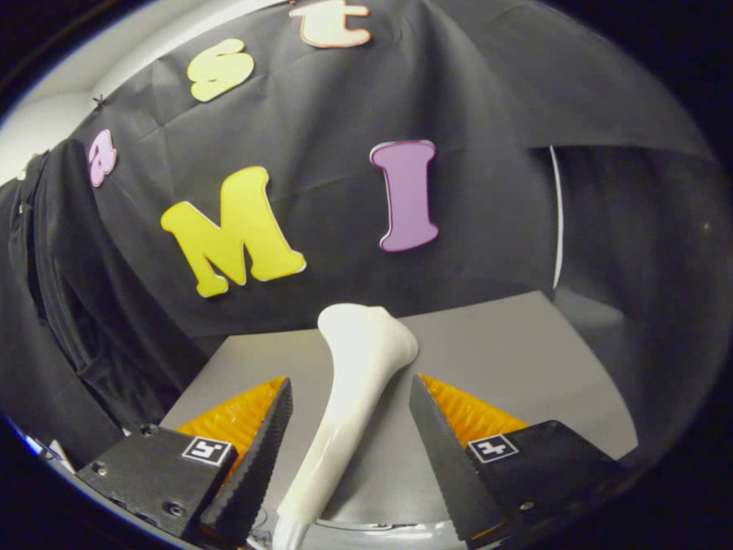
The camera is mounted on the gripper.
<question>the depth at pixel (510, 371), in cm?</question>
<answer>Approx. 23.3 cm</answer>
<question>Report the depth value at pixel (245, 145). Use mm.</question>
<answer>Approx. 493 mm</answer>
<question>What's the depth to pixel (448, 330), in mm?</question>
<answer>Approx. 330 mm</answer>
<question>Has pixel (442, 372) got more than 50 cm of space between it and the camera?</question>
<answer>No</answer>
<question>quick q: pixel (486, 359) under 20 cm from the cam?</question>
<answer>No</answer>
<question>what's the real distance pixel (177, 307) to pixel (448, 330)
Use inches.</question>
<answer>Approx. 28.7 in</answer>
